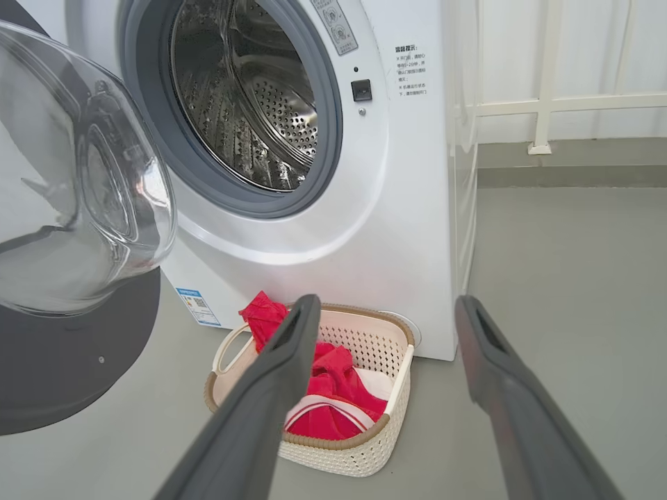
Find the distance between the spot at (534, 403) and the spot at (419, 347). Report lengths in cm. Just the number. 56.8
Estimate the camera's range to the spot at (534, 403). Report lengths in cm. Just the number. 6.4
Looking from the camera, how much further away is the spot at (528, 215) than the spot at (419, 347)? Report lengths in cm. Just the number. 40.3
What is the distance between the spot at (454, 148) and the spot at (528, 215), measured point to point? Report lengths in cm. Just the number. 74.1
